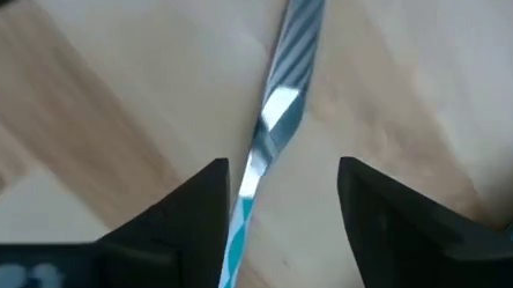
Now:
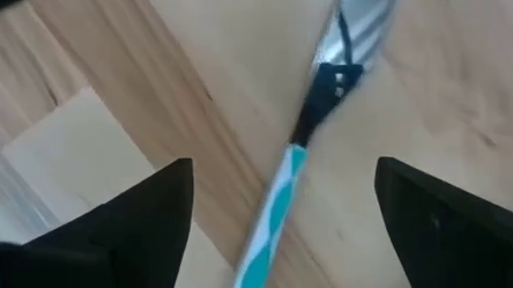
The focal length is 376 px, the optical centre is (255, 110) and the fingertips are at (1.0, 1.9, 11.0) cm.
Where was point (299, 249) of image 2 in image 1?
[253, 280]
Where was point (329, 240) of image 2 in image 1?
[277, 268]
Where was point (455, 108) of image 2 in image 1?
[365, 144]
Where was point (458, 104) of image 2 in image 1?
[368, 140]
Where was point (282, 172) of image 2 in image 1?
[235, 219]
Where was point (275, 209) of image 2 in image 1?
[232, 252]
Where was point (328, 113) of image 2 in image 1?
[272, 161]
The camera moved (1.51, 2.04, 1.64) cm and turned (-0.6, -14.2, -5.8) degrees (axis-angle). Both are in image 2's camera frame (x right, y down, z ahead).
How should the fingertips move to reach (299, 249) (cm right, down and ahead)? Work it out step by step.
Match in image 1: (253, 280)
Lens distortion: small
Corrected for the turn = (253, 280) rotated by (0.6, 14.2, 5.8) degrees = (330, 283)
Parallax in y = 283 - 249 = 34 px
Pixels from centre = 283 - 110 = 173 px
Depth = (focal length · move down - pixels from centre · move ahead) / parallax = (376 · 2.04 - 173 · 1.64) / 34 = (767.04 - 283.72) / 34 = 483.32 / 34 = 14.2 cm
Right of the camera = (x - centre x) · depth / focal length = (299 - 255) · 14.2 / 376 = 1.7 cm
Down from the camera = (y - centre y) · depth / focal length = (249 - 110) · 14.2 / 376 = 5.2 cm
Offset = (right, down, depth) - fingertips = (1.7, 5.2, 14.2) - (1.0, 1.9, 11.0) = (0.7, 3.3, 3.2) cm
Between the fingers? no
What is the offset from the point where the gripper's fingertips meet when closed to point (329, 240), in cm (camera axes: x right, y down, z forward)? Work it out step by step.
Match in image 1: (277, 268)
Lens distortion: small
Corrected for the turn = (277, 268) rotated by (0.6, 14.2, 5.8) degrees = (356, 276)
Parallax in y = 276 - 240 = 36 px
Pixels from centre = 276 - 110 = 166 px
Depth = (focal length · move down - pixels from centre · move ahead) / parallax = (376 · 2.04 - 166 · 1.64) / 36 = (767.04 - 272.24) / 36 = 494.8 / 36 = 13.7 cm
Right of the camera = (x - centre x) · depth / focal length = (329 - 255) · 13.7 / 376 = 2.7 cm
Down from the camera = (y - centre y) · depth / focal length = (240 - 110) · 13.7 / 376 = 4.7 cm
Offset = (right, down, depth) - fingertips = (2.7, 4.7, 13.7) - (1.0, 1.9, 11.0) = (1.7, 2.8, 2.7) cm
Between the fingers? no
